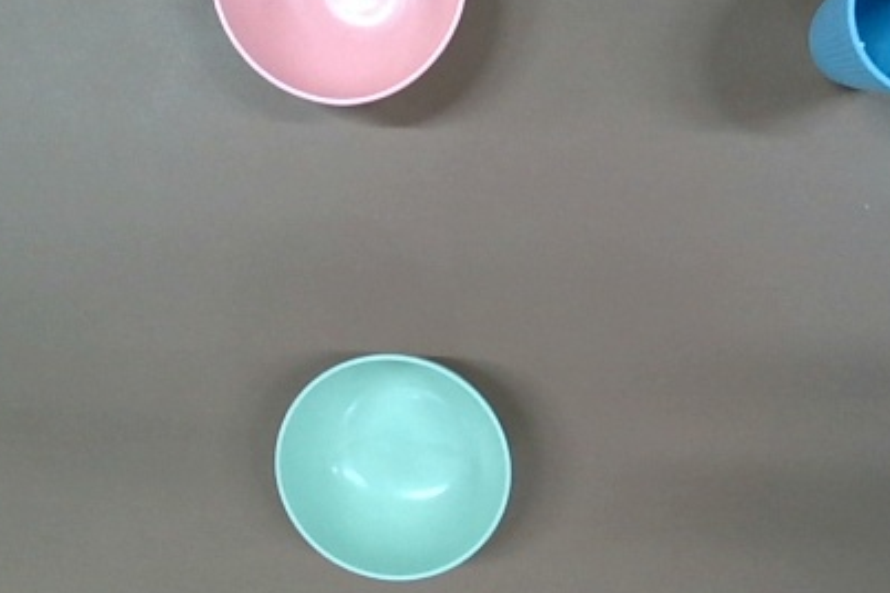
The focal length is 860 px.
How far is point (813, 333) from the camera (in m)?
0.508
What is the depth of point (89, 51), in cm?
50.5
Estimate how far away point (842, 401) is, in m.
0.514
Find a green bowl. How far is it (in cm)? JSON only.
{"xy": [392, 452], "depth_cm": 53.6}
